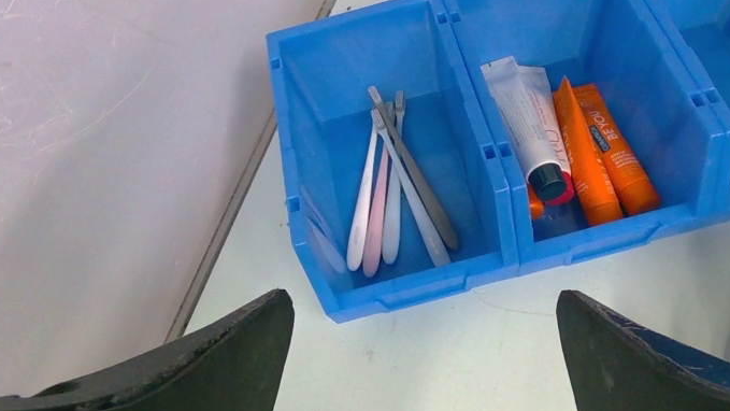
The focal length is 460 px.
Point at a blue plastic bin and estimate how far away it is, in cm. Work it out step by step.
Position in the image: (385, 45)
Endpoints: (345, 14), (423, 300)
Span in the image = √((423 - 345)² + (300 - 14)²) = 296 px
True span ≈ 25.9 cm
Depth = focal length · true span / span in the image = 460 · 25.9 / 296 = 40.2 cm
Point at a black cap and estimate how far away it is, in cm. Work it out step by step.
Position in the image: (546, 178)
Endpoints: (540, 166), (556, 198)
Span in the image = √((556 - 540)² + (198 - 166)²) = 36 px
True span ≈ 3.0 cm
Depth = focal length · true span / span in the image = 460 · 3.0 / 36 = 38.3 cm
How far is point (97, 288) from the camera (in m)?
0.372
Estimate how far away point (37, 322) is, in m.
0.331
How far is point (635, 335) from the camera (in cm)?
10.2
